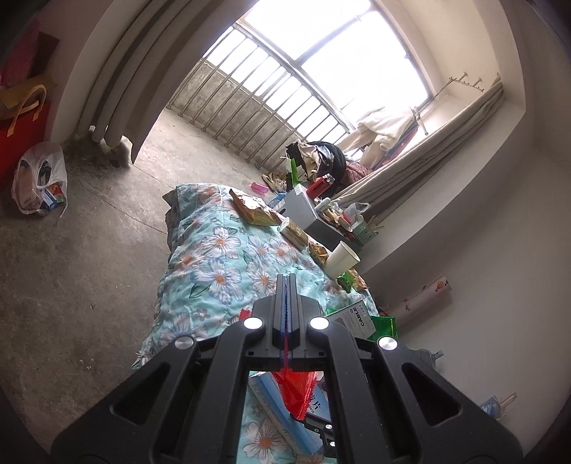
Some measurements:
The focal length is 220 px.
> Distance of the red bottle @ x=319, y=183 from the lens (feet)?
4.4
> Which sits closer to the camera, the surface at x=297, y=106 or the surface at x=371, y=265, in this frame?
surface at x=371, y=265
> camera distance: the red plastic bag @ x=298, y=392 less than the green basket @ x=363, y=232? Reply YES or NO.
YES
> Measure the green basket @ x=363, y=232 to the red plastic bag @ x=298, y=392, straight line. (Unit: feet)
4.9
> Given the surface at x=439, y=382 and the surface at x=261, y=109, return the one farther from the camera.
surface at x=261, y=109
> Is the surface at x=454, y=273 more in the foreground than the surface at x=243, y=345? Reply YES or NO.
NO
